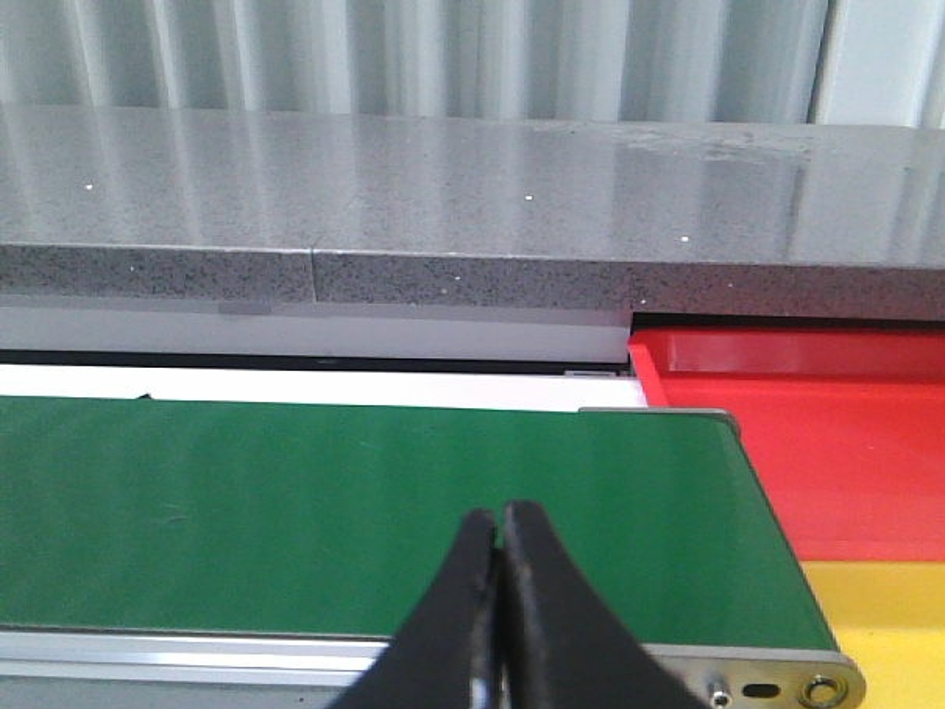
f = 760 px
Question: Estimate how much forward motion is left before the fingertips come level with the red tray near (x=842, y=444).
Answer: Around 12.6 in to go.

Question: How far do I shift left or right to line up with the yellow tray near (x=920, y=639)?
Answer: 7.1 in right to line up with the yellow tray near (x=920, y=639).

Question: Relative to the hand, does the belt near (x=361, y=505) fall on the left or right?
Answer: For the belt near (x=361, y=505), it's left.

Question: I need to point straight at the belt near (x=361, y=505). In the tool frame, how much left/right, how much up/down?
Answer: The sideways and vertical offset from the gripper's axis to the belt near (x=361, y=505) is 2.2 in left and 3.7 in down.

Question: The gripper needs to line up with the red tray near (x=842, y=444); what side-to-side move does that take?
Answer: Something like 8.3 in right.

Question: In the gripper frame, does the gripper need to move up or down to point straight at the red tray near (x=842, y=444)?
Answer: In gripper coordinates, the vertical direction toward the red tray near (x=842, y=444) is down.

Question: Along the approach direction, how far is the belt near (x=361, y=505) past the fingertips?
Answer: Approximately 6.7 in.

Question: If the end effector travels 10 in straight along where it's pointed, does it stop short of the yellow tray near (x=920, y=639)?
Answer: No

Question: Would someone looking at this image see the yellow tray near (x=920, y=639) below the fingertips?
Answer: Yes.

